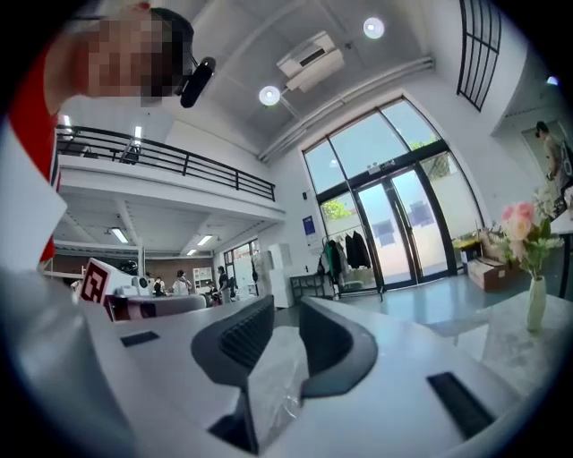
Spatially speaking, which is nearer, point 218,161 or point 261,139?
point 218,161

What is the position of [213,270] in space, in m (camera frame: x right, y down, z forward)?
(-3.868, 2.122, 6.197)

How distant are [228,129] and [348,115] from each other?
3.455 metres

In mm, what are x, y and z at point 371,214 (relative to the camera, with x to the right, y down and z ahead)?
(1794, -328, 2679)

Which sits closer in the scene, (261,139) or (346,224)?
(346,224)

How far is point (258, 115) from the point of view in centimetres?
346.4

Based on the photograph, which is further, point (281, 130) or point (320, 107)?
point (281, 130)

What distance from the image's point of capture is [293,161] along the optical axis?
12.301ft

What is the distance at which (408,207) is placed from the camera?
2.195 metres

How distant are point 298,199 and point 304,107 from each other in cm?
300.3

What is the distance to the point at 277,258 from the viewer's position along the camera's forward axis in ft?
11.707

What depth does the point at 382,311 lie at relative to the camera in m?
1.585

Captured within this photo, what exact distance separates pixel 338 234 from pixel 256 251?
298.9cm

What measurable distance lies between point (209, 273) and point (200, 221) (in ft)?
13.200

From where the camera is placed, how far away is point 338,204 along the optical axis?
3.129m

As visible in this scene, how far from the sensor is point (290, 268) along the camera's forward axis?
3.523m

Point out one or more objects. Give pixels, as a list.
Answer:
- crumpled clear wrapper [273,380]

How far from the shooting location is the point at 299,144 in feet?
11.878
